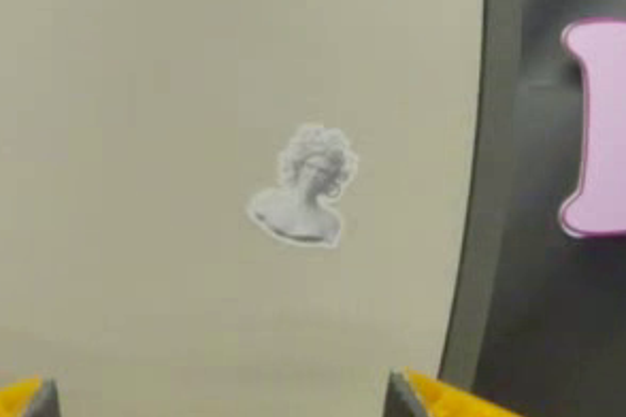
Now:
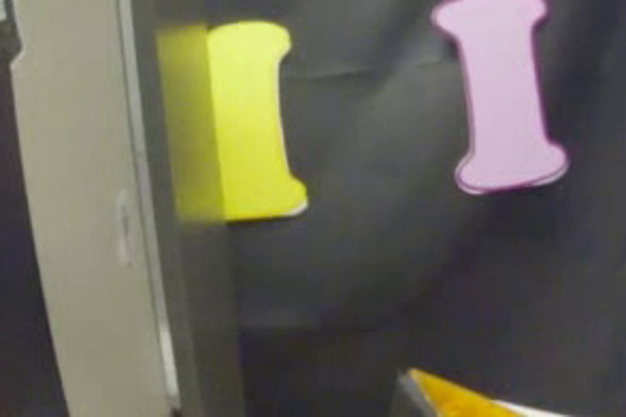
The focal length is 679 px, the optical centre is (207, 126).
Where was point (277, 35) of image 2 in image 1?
hidden
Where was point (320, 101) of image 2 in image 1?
hidden
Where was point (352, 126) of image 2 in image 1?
hidden
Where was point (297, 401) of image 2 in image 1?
out of view
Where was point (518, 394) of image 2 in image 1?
out of view
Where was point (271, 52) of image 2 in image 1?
hidden
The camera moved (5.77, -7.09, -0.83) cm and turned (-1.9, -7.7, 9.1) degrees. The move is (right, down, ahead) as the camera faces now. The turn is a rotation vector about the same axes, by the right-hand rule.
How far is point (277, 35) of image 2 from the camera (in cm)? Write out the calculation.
Same point in image 1: hidden, so can't triangulate
Estimated depth ~ 95.2 cm
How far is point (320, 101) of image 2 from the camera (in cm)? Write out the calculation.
Same point in image 1: hidden, so can't triangulate
Estimated depth ~ 92.8 cm
